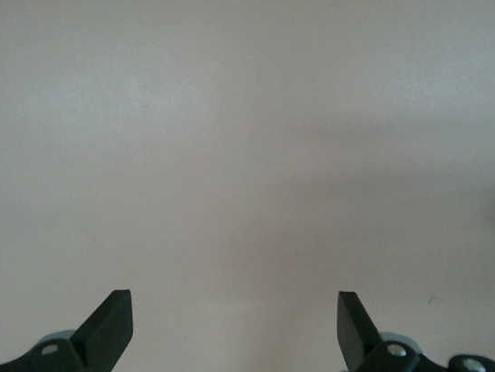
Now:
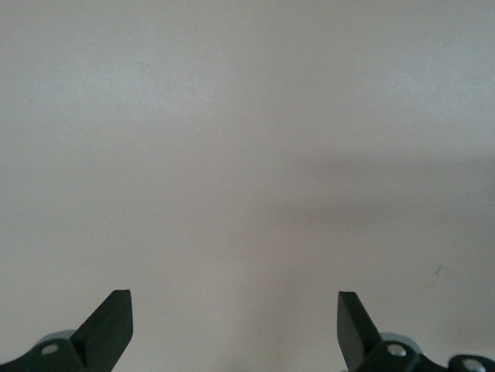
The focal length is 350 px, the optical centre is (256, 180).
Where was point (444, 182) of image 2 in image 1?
[434, 213]
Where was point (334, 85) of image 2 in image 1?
[321, 123]
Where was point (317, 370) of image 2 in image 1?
out of view
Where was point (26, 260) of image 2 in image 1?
[27, 304]
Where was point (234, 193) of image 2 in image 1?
[227, 232]
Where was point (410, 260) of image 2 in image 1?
[404, 290]
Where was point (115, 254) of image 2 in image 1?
hidden
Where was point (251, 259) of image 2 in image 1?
[247, 295]
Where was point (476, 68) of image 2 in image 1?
[464, 101]
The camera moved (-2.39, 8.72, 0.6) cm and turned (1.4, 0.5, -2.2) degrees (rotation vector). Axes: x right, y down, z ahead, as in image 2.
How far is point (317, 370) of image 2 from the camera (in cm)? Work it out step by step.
In image 1: out of view, so can't triangulate
Depth ≈ 70.7 cm
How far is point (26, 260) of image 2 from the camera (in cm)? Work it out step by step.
In image 1: (27, 304)
Lens distortion: small
With the camera's turn undone = (27, 304) rotated by (-1.4, -0.5, 2.2) degrees = (16, 305)
Disparity in y = 305 - 260 = 45 px
Pixels from centre = 305 - 180 = 125 px
Depth = (focal length × move down - pixels from centre × move ahead) / disparity = (350 × 8.72 - 125 × 0.6) / 45 = (3052 - 75) / 45 = 2977 / 45 = 66.2 cm
